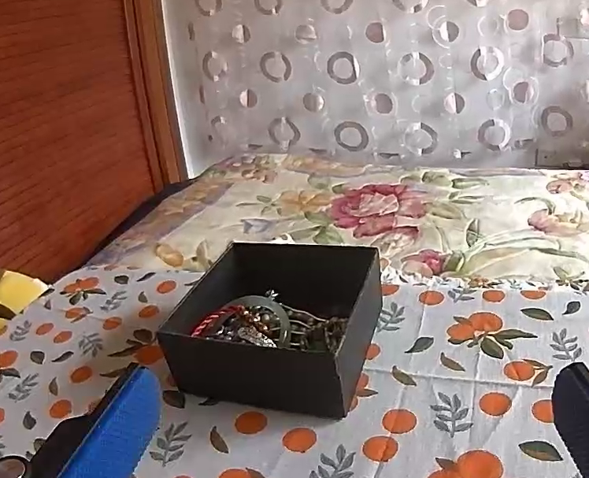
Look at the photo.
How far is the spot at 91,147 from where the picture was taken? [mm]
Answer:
Approximately 1197 mm.
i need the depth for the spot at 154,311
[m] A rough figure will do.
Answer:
Approximately 0.44 m.
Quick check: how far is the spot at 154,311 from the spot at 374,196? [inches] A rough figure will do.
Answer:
Approximately 37 in.
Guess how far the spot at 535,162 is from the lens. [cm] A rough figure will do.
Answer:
Approximately 197 cm.
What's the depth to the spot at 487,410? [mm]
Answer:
Approximately 272 mm.
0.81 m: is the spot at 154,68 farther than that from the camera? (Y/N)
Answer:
Y.
